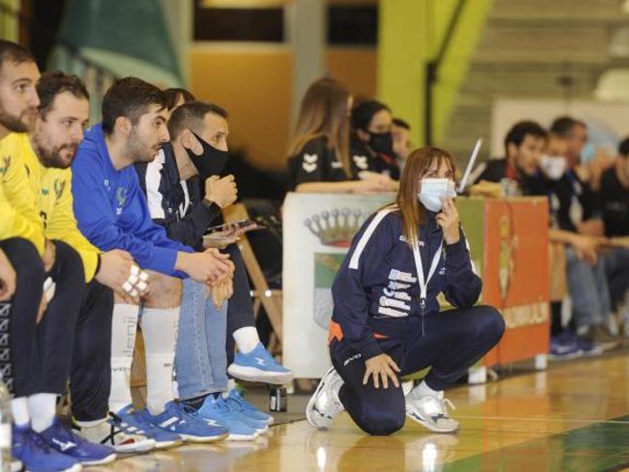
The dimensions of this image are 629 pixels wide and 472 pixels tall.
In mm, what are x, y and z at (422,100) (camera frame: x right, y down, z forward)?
(971, -1214, 28782)

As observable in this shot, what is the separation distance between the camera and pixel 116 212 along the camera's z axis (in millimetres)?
10656

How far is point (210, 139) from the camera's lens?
11.6 meters

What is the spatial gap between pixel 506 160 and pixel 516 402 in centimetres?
366

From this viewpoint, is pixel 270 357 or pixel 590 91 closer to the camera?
pixel 270 357

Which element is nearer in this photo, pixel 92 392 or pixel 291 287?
pixel 92 392

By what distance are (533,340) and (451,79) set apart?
1272cm

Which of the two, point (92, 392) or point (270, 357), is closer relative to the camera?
point (92, 392)

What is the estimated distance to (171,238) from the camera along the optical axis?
11210mm

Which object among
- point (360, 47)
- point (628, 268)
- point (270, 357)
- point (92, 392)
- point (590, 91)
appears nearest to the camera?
point (92, 392)

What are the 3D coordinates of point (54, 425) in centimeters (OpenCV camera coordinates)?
(-75, 55, 931)

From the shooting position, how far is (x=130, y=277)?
10.0m

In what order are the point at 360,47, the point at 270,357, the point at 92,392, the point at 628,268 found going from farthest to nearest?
the point at 360,47, the point at 628,268, the point at 270,357, the point at 92,392

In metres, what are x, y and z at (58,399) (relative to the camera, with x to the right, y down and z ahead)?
(-0.87, 0.56, 10.93)

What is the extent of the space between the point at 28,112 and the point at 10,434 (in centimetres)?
111

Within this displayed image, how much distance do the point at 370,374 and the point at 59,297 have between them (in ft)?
6.11

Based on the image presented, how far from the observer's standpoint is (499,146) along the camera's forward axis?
25.2m

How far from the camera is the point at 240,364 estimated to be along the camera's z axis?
38.2ft

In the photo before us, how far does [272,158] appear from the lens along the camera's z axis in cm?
3580

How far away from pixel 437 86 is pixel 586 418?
53.0 feet

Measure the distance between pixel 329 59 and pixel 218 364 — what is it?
24.7 metres

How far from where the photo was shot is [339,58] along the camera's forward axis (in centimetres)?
3574

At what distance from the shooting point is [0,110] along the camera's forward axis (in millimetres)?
9304
